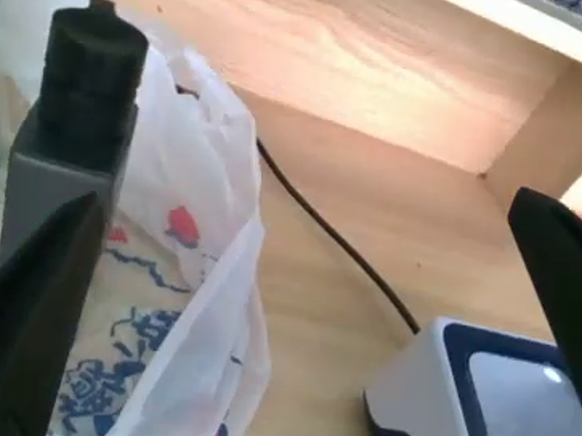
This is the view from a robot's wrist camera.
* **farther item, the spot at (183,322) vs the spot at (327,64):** The spot at (327,64)
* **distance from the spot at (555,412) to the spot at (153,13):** 16.5 inches
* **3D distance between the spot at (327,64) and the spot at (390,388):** 13.4 inches
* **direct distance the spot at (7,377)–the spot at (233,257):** 7.3 inches
